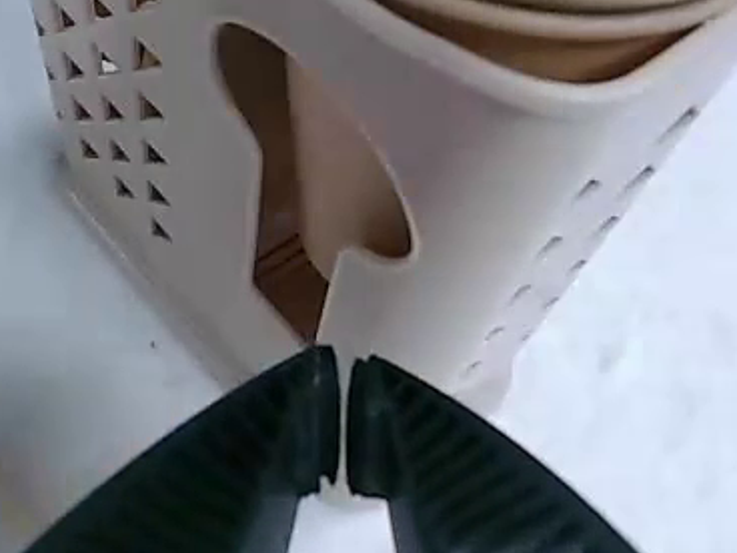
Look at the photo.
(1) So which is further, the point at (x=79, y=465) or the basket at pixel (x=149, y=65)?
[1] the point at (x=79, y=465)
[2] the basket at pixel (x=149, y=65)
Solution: 1
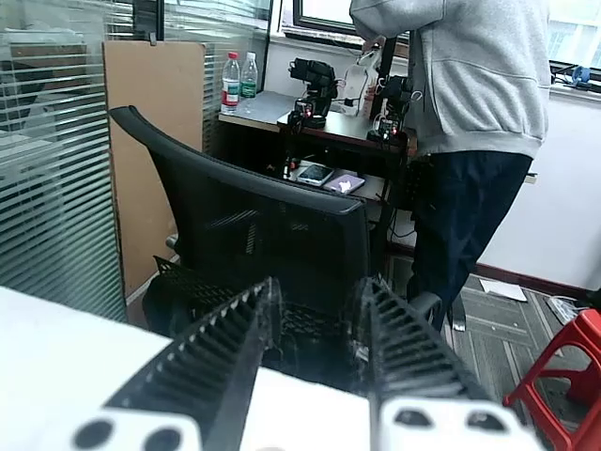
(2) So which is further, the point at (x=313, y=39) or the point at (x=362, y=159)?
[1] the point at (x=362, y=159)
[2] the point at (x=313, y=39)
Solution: 2
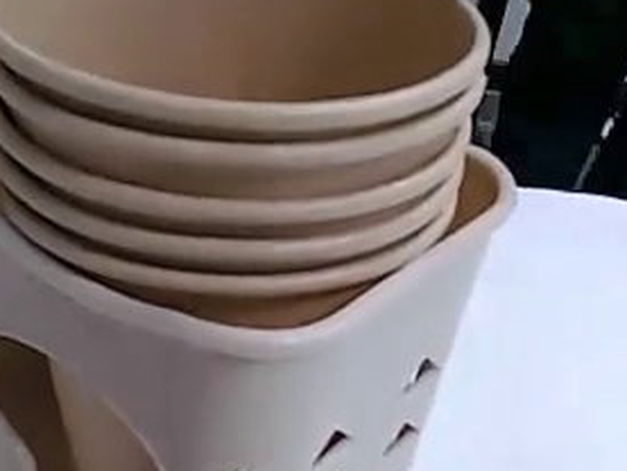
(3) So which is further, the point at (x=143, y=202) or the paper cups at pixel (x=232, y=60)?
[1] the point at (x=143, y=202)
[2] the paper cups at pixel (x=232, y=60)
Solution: 2
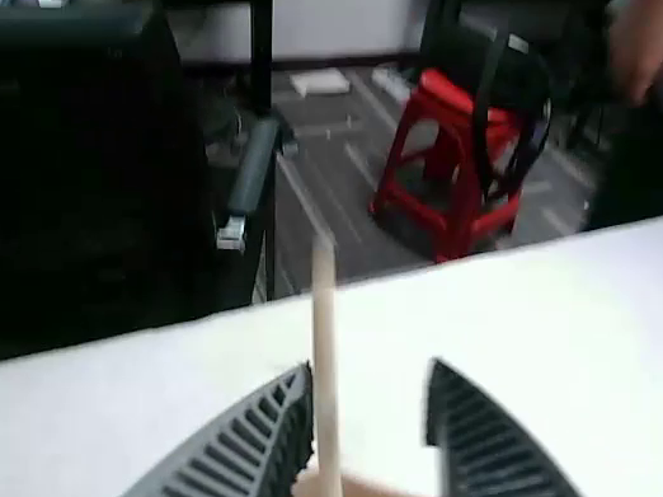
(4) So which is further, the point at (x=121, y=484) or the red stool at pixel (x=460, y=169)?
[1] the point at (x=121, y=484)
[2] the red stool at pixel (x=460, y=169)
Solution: 2
